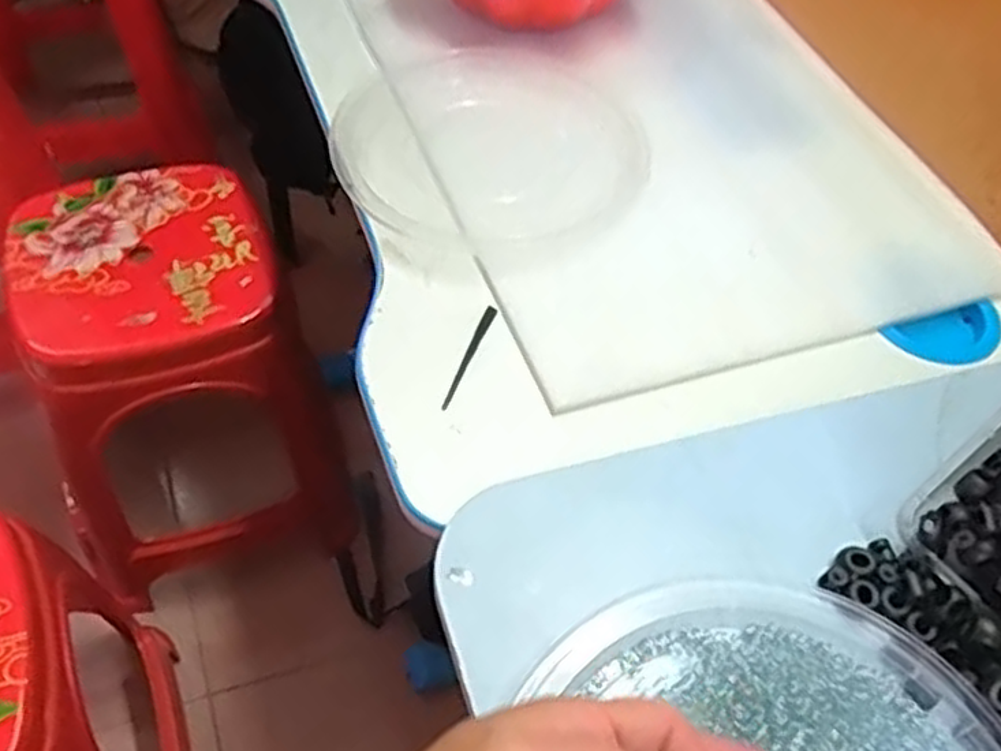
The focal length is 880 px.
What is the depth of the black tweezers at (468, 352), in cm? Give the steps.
Edge pixels: (494, 306), (441, 409)
Real span across the line of sight: about 7.5 cm
Span in the image = sqrt((494 - 441)^2 + (409 - 306)^2) = 116 px
Depth = focal length * real span / span in the image = 880 * 7.5 / 116 = 56.9 cm
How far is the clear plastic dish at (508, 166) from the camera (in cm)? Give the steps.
Edge pixels: (344, 174), (646, 136)
Real span across the line of sight: about 22.8 cm
Span in the image = sqrt((646 - 344)^2 + (174 - 136)^2) = 304 px
Depth = focal length * real span / span in the image = 880 * 22.8 / 304 = 66.0 cm
